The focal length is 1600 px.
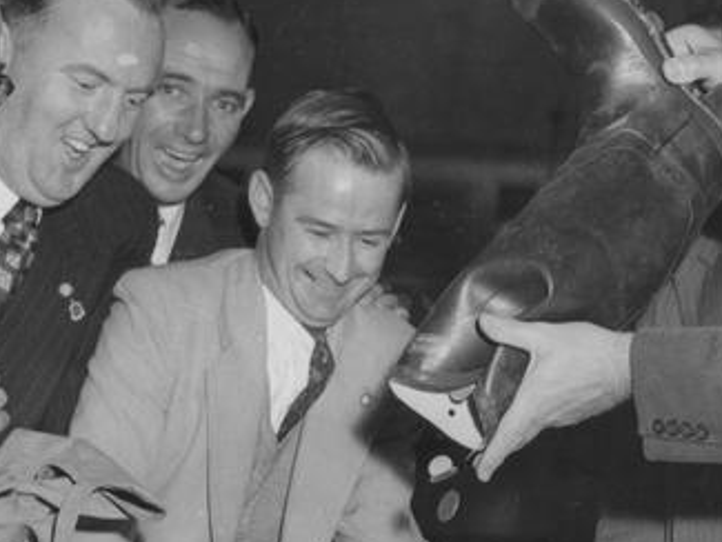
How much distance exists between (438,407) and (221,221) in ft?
6.22

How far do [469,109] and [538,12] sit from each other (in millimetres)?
5700

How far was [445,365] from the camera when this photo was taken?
1.74 m

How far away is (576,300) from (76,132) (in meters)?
1.24

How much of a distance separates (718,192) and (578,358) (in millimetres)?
385

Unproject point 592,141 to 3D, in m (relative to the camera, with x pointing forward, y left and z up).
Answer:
(1.98, -0.29, 0.16)

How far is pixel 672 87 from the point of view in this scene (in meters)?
1.97

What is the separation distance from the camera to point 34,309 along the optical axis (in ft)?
8.75

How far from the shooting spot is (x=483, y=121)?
7721 mm

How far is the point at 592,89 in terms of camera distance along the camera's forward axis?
2010 mm

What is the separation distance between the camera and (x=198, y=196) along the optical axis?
3.60 metres

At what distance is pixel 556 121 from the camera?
7.99 metres

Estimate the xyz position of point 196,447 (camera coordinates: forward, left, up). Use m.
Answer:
(2.56, 0.26, -0.28)

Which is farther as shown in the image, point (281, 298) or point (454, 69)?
point (454, 69)

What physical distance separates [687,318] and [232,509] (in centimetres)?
81

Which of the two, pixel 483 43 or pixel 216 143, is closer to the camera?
pixel 216 143

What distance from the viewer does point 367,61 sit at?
7656mm

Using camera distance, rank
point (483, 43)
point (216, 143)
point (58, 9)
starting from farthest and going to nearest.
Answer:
point (483, 43), point (216, 143), point (58, 9)

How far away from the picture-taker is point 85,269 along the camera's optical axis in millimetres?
2798

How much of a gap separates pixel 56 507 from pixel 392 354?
77cm

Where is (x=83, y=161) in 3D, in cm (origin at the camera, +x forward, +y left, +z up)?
(283, 48, 19)

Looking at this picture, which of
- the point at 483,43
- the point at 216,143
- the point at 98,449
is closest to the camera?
the point at 98,449

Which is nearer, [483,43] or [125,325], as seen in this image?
[125,325]
